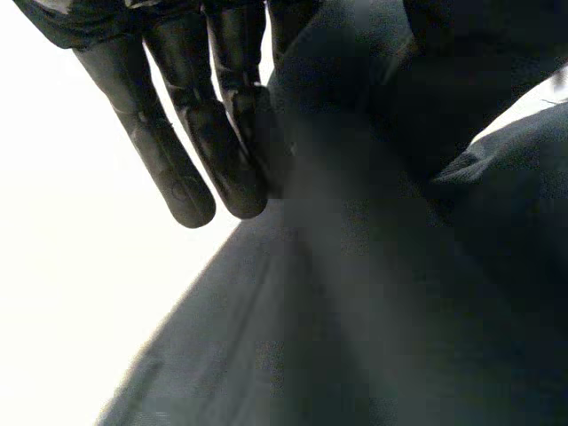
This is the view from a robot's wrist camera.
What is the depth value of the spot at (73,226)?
23.3 inches

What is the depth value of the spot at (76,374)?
20.2 inches

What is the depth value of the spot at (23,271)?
20.7 inches

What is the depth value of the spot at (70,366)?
20.2 inches

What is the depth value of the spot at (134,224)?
25.9 inches

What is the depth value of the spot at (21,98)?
24.6 inches

